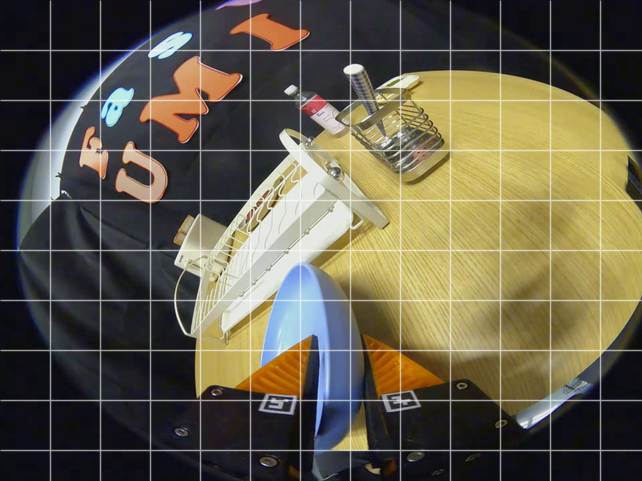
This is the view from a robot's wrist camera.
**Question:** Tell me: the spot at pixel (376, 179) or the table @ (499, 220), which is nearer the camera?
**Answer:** the table @ (499, 220)

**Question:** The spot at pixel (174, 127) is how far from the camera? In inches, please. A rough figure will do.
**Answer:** 22 inches

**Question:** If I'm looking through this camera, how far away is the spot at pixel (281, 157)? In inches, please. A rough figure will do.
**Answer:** 28 inches

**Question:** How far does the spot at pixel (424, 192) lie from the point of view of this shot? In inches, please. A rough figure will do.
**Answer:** 8 inches

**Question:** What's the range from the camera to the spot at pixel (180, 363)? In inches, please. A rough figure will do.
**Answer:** 27 inches

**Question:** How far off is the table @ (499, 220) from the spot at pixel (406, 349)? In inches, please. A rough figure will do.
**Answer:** 5 inches

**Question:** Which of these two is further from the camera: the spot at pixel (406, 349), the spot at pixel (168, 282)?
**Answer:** the spot at pixel (168, 282)

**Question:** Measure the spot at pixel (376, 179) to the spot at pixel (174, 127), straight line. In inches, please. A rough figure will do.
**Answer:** 30 inches

